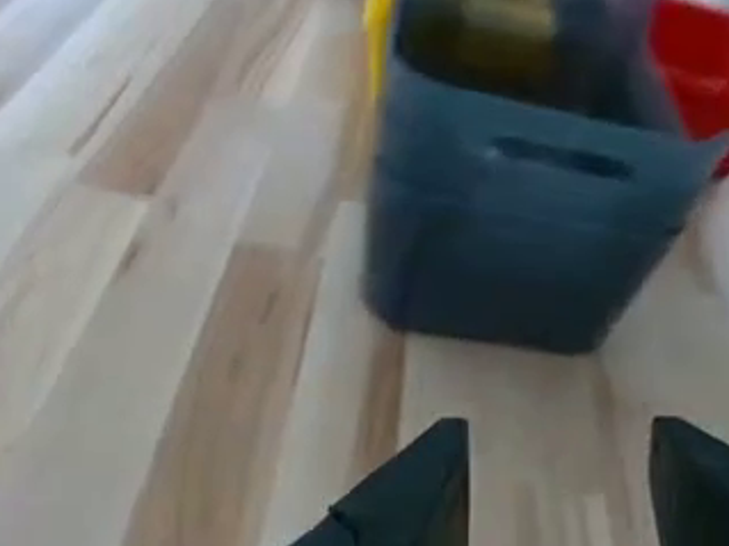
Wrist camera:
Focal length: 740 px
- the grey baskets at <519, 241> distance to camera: 12.0 inches
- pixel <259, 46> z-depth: 21.3 inches
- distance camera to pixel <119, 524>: 10.7 inches
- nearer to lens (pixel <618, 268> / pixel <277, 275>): Pixel <618, 268>
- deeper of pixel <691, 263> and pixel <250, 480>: Pixel <691, 263>
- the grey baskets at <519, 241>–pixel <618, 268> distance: 1.8 inches
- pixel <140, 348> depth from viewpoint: 13.0 inches
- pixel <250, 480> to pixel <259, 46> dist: 13.6 inches
